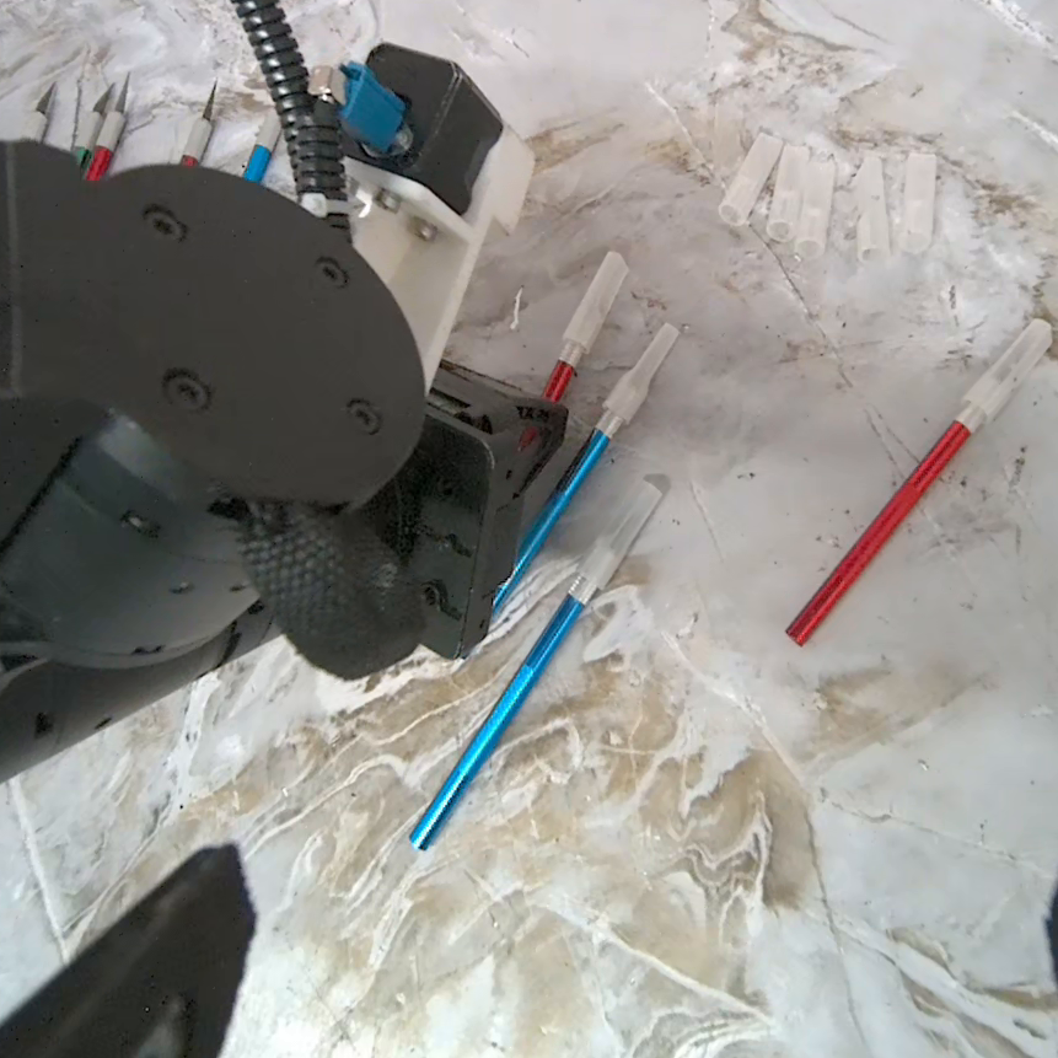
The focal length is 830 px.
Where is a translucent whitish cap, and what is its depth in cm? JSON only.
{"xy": [608, 552], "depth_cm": 30.2}
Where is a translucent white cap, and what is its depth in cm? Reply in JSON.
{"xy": [1026, 352], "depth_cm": 30.0}
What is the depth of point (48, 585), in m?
0.122
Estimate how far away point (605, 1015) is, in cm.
26.2
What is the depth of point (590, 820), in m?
0.281
